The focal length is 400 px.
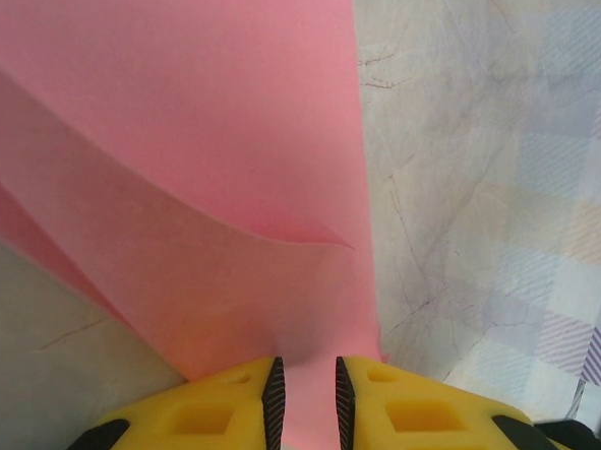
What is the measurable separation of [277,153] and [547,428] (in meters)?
0.118

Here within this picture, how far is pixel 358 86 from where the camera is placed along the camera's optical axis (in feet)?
0.297

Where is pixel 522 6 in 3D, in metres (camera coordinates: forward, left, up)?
(0.140, -0.079, 0.078)

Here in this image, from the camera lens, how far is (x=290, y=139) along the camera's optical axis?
8.0 cm

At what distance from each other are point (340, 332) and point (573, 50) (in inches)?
7.27

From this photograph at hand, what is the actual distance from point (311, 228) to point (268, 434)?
0.141ft

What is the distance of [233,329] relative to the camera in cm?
8.2

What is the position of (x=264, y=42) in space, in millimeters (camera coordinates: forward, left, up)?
(71, 6, 33)

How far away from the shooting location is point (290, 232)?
86mm

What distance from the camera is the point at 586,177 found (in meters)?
0.273

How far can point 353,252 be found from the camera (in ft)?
0.338

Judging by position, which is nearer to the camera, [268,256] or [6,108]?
[6,108]

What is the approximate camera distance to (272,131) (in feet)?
0.251

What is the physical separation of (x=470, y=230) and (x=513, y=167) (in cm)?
4.0

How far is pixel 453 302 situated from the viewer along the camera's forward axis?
6.30 inches

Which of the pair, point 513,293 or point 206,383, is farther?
point 513,293

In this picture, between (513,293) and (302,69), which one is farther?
(513,293)

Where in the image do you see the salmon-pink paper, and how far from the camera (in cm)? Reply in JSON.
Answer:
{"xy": [188, 132], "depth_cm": 6.5}
